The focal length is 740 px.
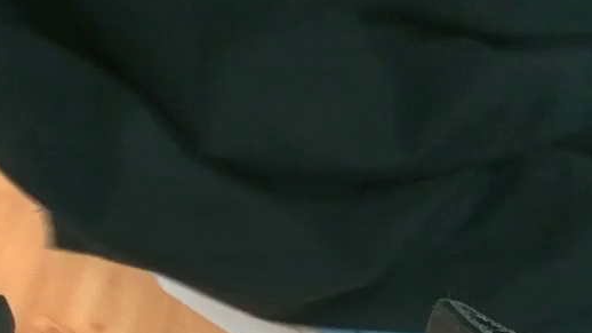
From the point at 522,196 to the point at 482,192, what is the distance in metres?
0.016

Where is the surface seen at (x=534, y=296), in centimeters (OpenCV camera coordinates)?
(9.3, 5.2, 30.0)

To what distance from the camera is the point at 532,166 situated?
0.296 metres

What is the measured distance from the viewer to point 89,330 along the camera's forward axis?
0.496 metres

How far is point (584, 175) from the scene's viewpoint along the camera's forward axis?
0.299 m

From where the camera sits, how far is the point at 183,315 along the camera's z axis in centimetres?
48.8

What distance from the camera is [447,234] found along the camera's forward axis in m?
0.290

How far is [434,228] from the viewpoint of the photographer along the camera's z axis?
288 mm

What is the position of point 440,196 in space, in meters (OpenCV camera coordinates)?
(0.053, 0.012, 0.286)

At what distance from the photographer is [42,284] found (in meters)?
0.510

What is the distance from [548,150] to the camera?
0.297 m

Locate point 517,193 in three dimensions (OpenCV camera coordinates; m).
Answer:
(0.084, 0.011, 0.296)

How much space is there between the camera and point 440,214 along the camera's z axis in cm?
28.7
